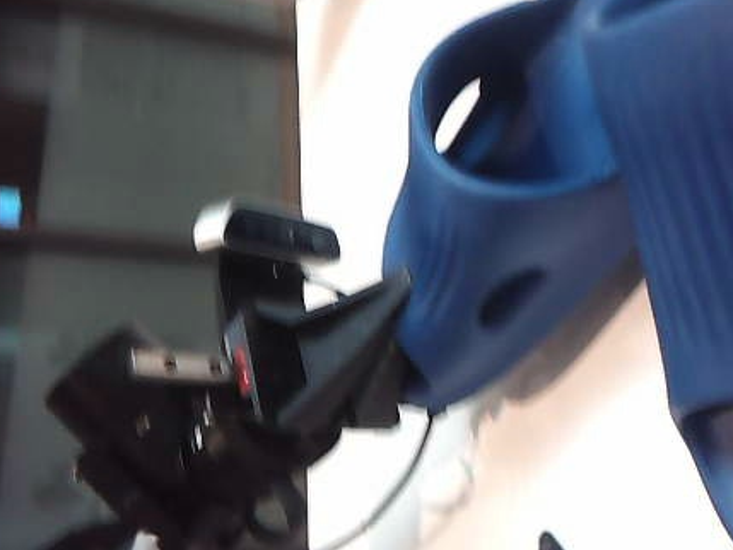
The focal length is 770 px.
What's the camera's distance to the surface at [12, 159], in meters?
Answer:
approximately 3.25 m
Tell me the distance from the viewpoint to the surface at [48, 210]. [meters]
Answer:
approximately 3.23 m
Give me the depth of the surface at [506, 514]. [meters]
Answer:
approximately 0.40 m
